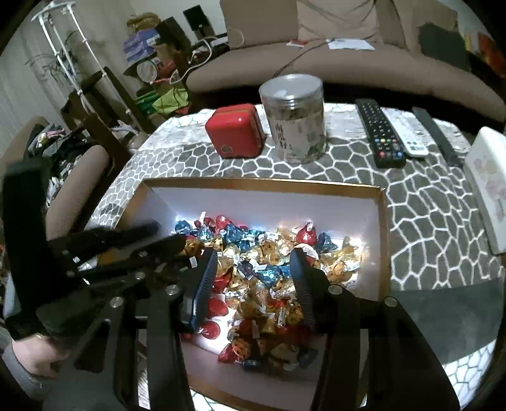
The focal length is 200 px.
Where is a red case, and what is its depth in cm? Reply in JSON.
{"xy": [234, 129], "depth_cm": 27.1}
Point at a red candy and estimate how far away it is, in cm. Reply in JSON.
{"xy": [306, 236], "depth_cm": 18.5}
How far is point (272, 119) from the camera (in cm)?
23.6
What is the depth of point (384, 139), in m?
0.24
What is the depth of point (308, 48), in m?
0.66
